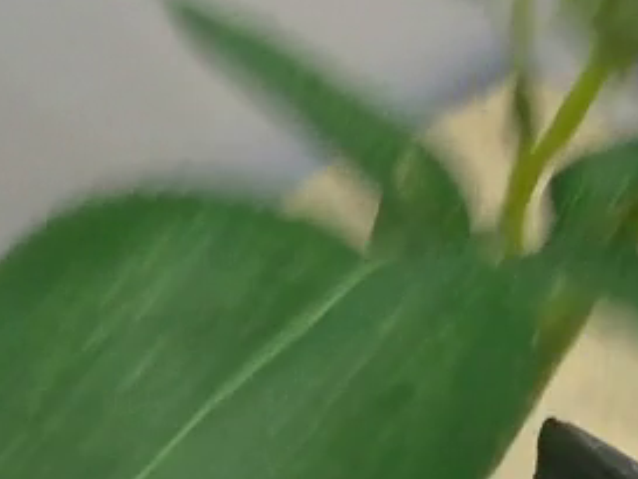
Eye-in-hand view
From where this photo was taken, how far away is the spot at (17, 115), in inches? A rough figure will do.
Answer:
~21 inches
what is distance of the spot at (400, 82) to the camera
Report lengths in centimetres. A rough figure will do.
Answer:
~72 centimetres
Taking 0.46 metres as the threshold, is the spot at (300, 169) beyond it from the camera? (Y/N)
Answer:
Y
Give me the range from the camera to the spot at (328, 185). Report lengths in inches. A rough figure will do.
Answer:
~26 inches
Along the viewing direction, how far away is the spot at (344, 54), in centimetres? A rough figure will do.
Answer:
~67 centimetres
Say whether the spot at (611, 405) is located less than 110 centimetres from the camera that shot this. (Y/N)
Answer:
Y
